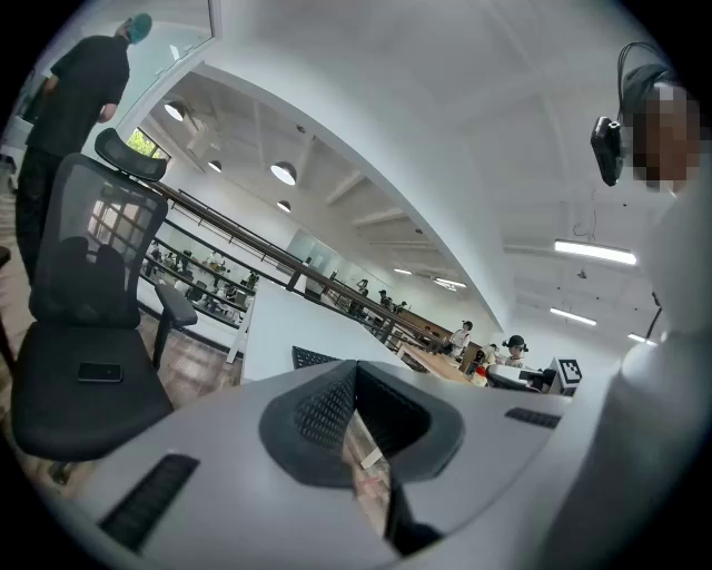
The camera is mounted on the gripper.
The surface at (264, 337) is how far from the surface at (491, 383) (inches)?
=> 22.9 in or so.
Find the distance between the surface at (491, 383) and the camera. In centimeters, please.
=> Roughly 22.6 cm.
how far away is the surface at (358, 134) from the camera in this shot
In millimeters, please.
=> 1286 mm from the camera.
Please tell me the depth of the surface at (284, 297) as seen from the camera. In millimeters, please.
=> Estimated at 1039 mm.
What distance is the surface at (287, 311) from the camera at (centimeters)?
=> Somewhere near 83.6 cm.
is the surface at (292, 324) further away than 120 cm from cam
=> No
